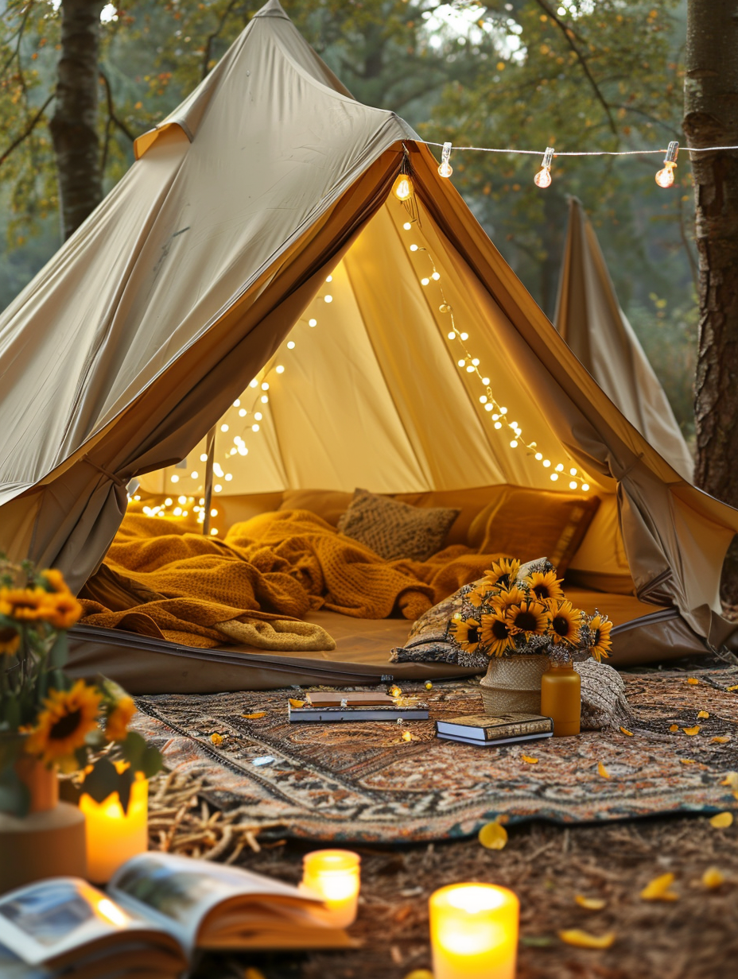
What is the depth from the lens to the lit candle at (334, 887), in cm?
138.4
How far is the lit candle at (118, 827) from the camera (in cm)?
148.5
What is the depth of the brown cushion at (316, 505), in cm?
466.4
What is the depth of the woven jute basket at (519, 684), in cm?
239.1
